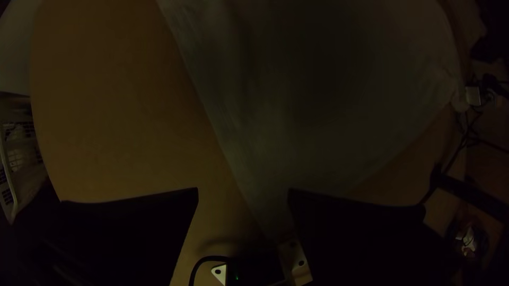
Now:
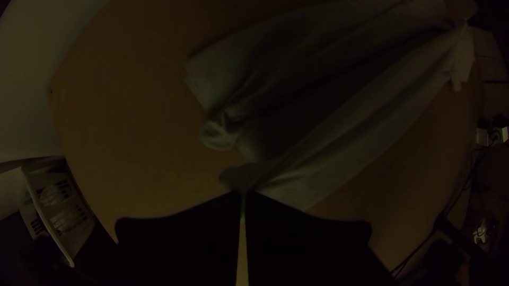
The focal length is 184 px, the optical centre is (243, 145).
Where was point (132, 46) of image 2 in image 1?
out of view
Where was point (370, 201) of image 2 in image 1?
[319, 67]
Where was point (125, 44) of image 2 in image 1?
out of view
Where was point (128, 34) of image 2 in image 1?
out of view
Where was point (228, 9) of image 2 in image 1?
out of view
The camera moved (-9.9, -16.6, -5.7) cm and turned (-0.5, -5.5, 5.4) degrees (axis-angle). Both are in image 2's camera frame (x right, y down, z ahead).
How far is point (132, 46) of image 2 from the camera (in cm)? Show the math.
Same point in image 1: out of view, so can't triangulate
Estimated depth ≈ 18.8 cm
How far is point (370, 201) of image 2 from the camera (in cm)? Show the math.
Same point in image 1: (319, 67)
Lens distortion: too large to triangulate
Estimated depth ≈ 20.6 cm
